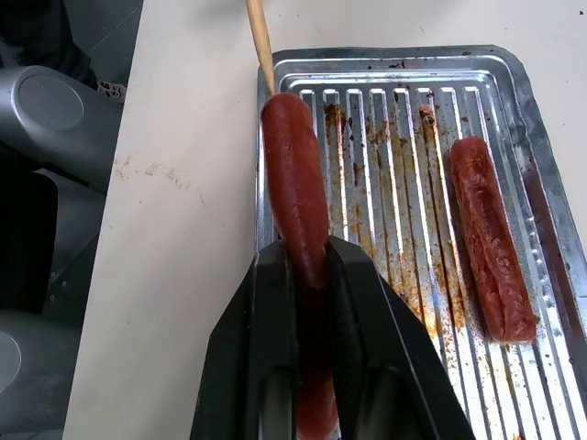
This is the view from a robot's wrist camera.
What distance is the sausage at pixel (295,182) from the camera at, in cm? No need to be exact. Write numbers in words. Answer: nine centimetres
